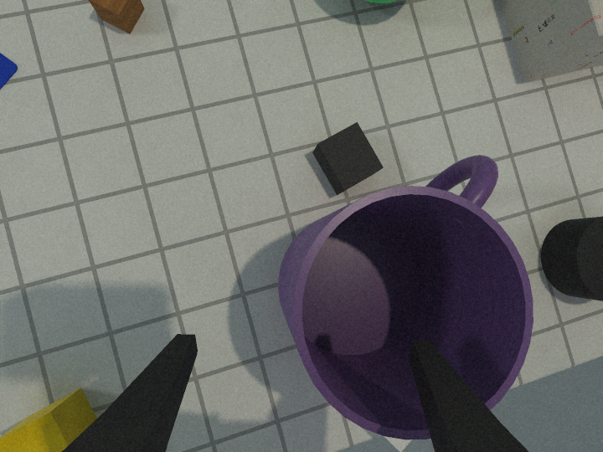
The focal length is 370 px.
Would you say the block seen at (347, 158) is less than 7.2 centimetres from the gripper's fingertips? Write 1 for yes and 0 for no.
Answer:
0
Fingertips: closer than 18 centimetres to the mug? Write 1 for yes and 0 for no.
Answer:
1
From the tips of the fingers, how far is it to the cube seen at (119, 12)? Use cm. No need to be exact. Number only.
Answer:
20
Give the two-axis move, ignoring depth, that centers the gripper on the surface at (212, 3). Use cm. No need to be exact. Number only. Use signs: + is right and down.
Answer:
[-6, -12]
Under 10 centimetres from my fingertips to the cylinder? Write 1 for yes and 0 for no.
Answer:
0
